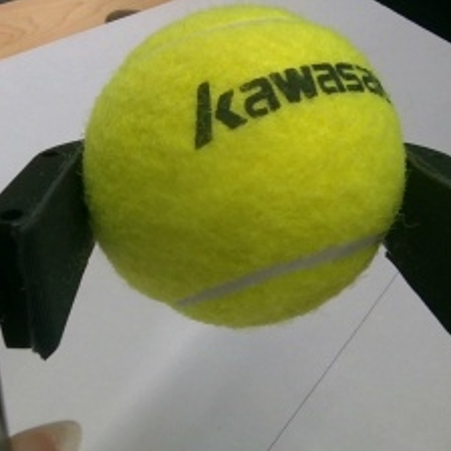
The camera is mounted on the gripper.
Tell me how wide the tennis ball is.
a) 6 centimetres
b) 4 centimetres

a

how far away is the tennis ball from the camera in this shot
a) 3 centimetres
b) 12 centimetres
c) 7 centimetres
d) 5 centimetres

c

